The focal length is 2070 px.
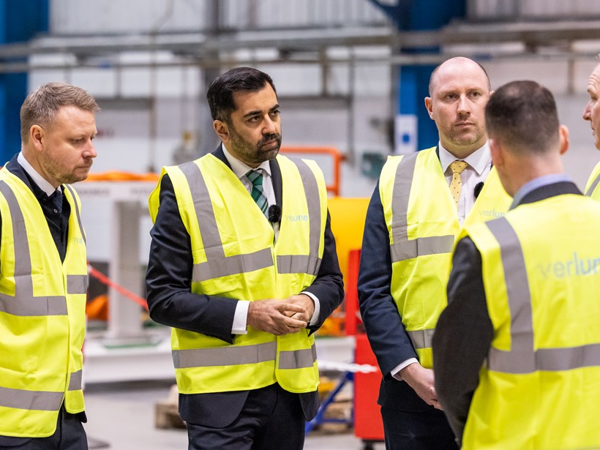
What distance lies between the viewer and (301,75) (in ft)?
89.9

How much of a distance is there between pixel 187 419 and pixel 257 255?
57cm

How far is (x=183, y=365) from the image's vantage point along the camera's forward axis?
6621 mm

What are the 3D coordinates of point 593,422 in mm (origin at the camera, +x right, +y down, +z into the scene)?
(661, 446, 4664)

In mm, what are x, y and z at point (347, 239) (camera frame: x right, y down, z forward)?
(288, 89, 12620)

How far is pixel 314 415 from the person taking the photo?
22.6 ft

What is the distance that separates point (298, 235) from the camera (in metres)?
6.74

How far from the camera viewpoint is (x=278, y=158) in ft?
23.2

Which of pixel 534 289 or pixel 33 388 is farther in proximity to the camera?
pixel 33 388

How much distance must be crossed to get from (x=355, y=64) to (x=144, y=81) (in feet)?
13.5

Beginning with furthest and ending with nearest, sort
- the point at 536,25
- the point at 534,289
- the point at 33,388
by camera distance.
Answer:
the point at 536,25, the point at 33,388, the point at 534,289

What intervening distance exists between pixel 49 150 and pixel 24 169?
13 cm

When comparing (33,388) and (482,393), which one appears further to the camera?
(33,388)

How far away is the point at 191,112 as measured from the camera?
28.8 m

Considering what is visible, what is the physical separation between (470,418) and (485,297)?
39 cm

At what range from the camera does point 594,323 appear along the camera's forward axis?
182 inches

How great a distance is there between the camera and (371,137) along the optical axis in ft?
86.8

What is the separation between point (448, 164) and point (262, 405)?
974mm

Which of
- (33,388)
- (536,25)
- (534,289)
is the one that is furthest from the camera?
(536,25)

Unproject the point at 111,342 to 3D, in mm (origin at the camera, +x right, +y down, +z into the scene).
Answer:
(-1769, 1099, 19380)

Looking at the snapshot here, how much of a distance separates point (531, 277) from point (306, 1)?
23026 mm

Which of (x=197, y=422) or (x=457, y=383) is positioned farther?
(x=197, y=422)

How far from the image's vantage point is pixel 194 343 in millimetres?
6592
